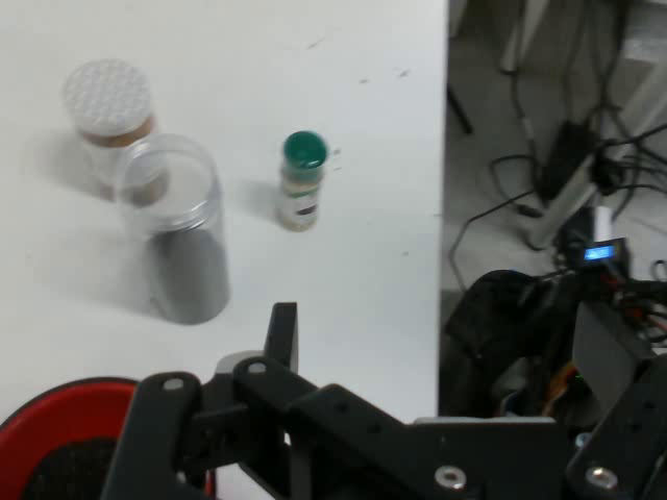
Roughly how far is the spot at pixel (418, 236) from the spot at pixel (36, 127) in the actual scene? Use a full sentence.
The spot at pixel (418, 236) and the spot at pixel (36, 127) are 37.3 cm apart.
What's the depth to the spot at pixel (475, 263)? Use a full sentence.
The depth of the spot at pixel (475, 263) is 120.8 cm.
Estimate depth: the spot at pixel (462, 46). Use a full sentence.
Relative to the camera, the spot at pixel (462, 46) sits at a depth of 145.8 cm.
